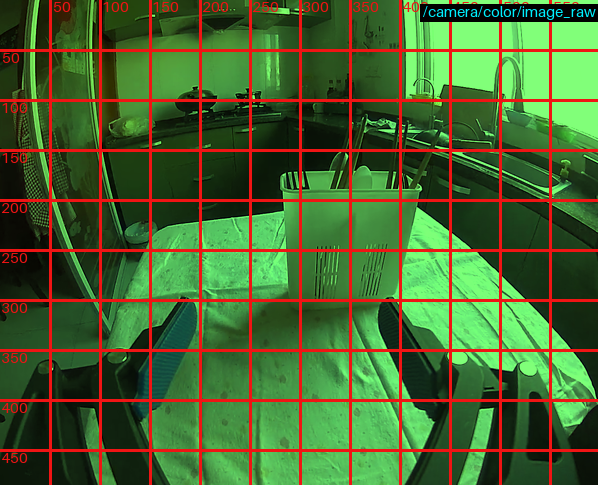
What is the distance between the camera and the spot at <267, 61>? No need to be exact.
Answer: 201 centimeters.
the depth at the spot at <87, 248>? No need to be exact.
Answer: 102 centimeters.
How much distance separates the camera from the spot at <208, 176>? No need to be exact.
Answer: 178 centimeters.
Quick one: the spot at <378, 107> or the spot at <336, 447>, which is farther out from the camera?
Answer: The spot at <378, 107>.
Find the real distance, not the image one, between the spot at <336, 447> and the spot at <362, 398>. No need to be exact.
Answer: 6 centimeters.
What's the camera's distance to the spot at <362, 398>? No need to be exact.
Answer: 23 centimeters.
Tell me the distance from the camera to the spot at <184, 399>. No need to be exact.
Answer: 22 centimeters.
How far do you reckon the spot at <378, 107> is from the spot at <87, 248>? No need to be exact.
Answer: 196 centimeters.
